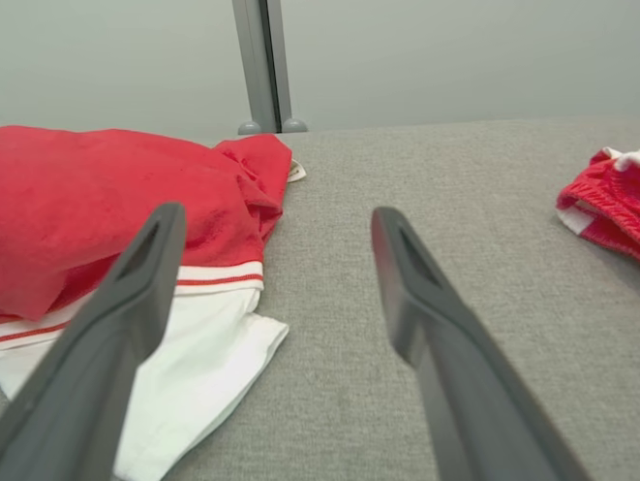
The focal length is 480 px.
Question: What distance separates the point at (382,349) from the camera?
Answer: 0.229 meters

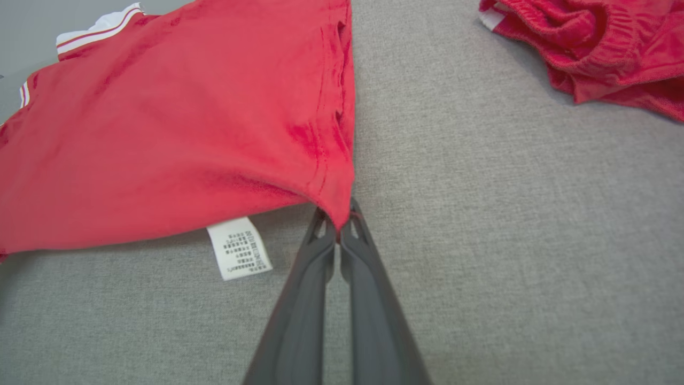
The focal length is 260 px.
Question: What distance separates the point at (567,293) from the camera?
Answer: 0.127 meters

